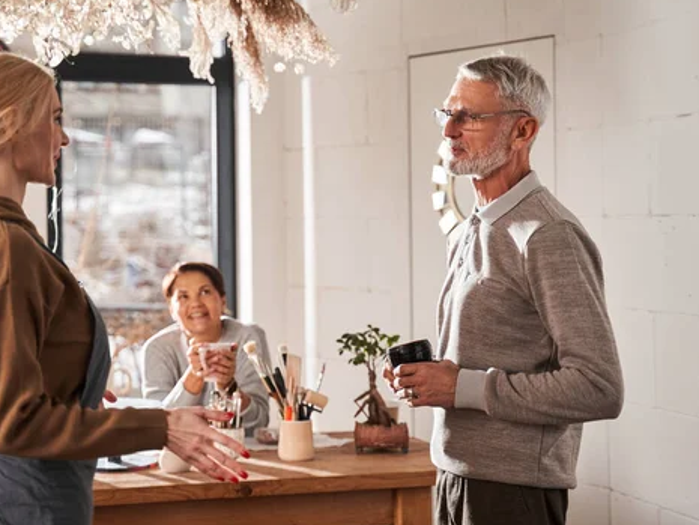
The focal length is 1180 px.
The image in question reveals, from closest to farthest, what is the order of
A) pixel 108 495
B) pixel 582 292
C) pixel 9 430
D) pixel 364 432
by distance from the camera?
pixel 9 430
pixel 582 292
pixel 108 495
pixel 364 432

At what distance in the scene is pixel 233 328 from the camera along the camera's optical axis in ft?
12.6

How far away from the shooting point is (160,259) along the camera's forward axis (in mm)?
4795

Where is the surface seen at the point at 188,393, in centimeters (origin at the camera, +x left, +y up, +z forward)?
(47, -38, 342)

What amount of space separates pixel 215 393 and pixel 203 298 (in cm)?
75

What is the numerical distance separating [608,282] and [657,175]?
38 cm

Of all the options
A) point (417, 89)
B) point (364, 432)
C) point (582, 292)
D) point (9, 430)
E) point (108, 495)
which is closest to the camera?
point (9, 430)

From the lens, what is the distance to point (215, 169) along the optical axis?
4.87 metres

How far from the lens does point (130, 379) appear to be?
4649mm

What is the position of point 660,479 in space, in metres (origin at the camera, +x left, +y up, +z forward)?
(-0.86, -0.60, 3.28)

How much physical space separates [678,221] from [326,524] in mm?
1240

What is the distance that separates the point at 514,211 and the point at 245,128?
2.66m

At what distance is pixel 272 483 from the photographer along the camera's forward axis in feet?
9.16

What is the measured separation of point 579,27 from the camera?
3593 mm

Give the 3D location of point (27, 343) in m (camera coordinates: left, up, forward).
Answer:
(0.44, -0.11, 1.59)

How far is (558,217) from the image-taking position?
214cm

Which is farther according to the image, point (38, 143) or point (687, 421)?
point (687, 421)

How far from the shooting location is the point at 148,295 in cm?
476

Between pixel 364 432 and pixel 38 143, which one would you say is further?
pixel 364 432

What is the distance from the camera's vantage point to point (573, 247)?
210 cm

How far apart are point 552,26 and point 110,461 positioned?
75.2 inches

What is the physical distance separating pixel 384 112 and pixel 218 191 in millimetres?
910
